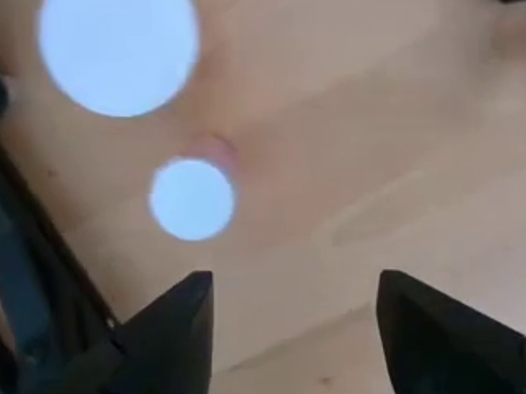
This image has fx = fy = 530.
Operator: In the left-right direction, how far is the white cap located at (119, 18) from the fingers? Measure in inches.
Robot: left: 1.7 in
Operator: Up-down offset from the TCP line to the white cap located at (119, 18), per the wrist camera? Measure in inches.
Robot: up: 2.1 in
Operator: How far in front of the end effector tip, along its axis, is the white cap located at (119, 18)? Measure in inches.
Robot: around 2.2 in
